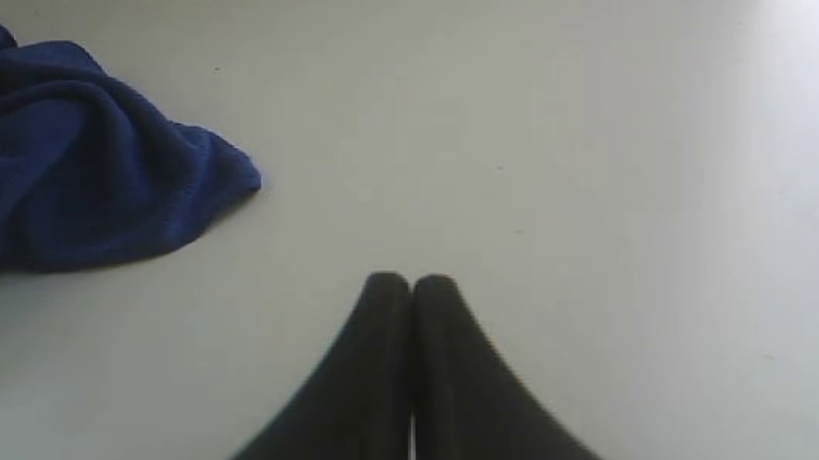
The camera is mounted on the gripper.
[request] How far is it, along the gripper's heading, from the fingertips to the blue towel at x=48, y=167 (millimeters)? Answer in JSON.
[reply] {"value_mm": 217}
[request] How far must I translate sideways so my jaws align with the blue towel at x=48, y=167 (millimeters)? Answer in JSON. Use signs: + is right.
[reply] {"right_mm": -158}
